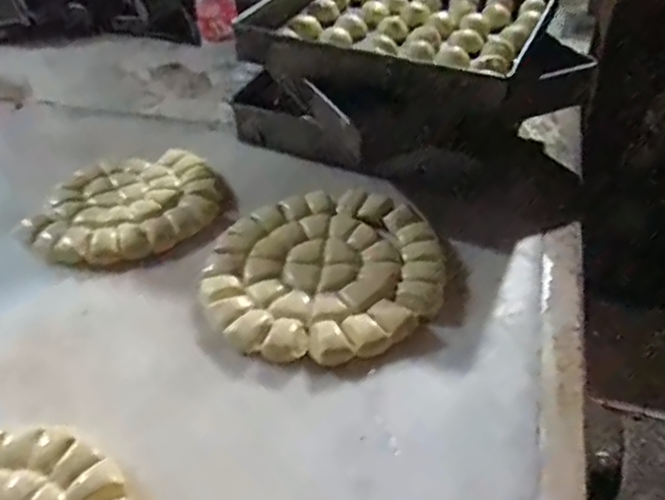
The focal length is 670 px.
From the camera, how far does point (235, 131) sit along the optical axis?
110.9 centimetres

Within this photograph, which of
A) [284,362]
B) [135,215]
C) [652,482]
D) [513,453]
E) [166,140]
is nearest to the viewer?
[513,453]

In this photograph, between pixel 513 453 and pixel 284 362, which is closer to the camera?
pixel 513 453

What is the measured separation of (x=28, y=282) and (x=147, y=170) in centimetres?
23.6

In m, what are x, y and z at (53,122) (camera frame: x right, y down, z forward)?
(-0.481, -0.220, 1.159)

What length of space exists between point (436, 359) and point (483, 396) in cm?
6.6

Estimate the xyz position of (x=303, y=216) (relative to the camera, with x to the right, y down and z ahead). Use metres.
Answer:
(-0.040, -0.047, 0.931)

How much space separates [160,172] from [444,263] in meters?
0.44

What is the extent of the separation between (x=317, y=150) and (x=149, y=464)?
0.57 meters

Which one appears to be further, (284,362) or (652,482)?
(652,482)

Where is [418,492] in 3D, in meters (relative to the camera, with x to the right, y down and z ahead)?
(0.081, 0.227, 0.631)

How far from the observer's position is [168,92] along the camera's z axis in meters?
1.28

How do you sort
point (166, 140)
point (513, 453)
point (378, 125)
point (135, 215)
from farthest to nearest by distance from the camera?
point (166, 140)
point (378, 125)
point (135, 215)
point (513, 453)

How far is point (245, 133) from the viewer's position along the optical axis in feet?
3.64

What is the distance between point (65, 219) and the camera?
3.040ft

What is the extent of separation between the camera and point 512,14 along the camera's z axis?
1110 mm

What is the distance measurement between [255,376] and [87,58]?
88.3cm

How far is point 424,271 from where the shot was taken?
82.2 centimetres

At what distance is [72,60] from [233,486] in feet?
3.32

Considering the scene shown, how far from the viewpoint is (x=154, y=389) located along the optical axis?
28.56 inches

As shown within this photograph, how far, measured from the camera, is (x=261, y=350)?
0.75 m

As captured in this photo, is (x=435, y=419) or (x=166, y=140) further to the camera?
(x=166, y=140)

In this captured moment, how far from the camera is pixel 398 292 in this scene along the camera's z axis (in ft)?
2.63
